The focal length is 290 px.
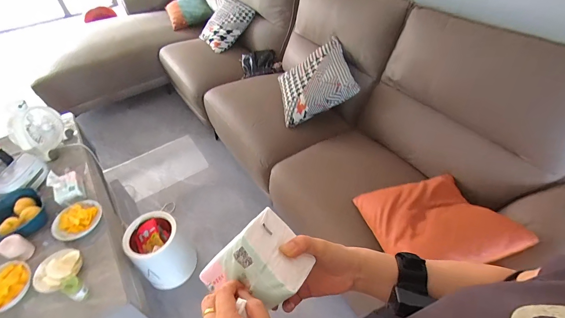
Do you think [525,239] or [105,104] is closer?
[525,239]

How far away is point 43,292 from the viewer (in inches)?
38.80

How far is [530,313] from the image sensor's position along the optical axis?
0.205 metres

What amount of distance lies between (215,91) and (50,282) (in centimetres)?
106.4

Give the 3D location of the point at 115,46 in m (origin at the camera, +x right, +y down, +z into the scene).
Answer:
(-1.085, -0.732, 1.896)

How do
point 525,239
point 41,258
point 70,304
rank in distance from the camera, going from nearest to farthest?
1. point 525,239
2. point 70,304
3. point 41,258

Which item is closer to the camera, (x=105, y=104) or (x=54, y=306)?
(x=54, y=306)

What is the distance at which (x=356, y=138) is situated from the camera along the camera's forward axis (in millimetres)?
1347

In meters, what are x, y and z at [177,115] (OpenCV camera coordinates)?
(-0.768, -0.321, 2.140)

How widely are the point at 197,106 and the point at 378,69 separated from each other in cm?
108.5

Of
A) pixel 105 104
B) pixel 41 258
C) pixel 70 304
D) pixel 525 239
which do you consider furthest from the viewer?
pixel 105 104

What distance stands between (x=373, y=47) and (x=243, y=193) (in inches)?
43.43

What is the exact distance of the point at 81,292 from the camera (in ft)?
3.097

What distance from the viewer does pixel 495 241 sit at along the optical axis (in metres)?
0.826

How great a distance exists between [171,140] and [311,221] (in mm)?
1312

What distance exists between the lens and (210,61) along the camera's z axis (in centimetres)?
181.0

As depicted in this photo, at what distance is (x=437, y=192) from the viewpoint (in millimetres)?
1032

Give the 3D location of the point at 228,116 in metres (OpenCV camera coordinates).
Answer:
(-0.279, -0.217, 1.496)

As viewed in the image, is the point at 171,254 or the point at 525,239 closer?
the point at 525,239

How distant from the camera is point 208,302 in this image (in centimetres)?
31.6

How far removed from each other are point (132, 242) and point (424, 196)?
48.26 inches

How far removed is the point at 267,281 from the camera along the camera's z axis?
0.328 meters

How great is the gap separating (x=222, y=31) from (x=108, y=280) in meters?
1.415
